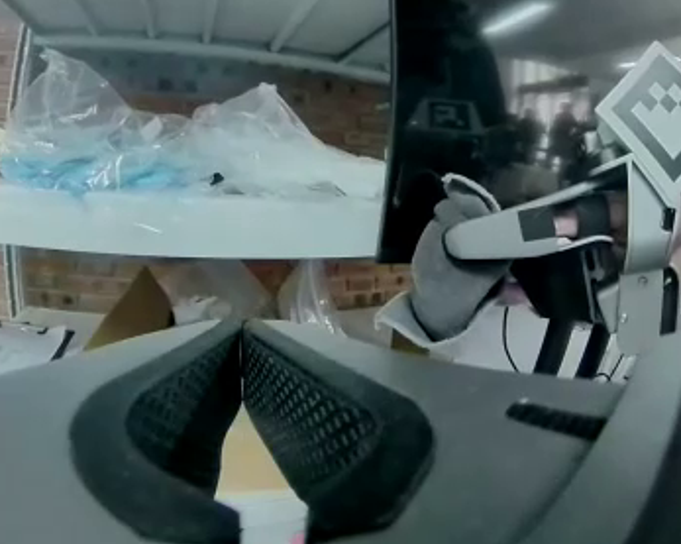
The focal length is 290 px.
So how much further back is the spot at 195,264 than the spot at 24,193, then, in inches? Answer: around 21.3 inches
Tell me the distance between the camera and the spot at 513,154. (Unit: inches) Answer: around 10.8 inches
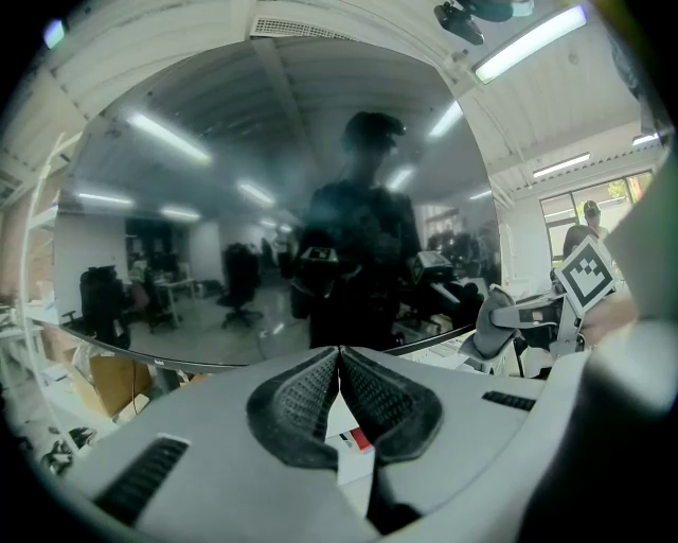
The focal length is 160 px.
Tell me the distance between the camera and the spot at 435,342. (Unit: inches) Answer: around 9.1 inches
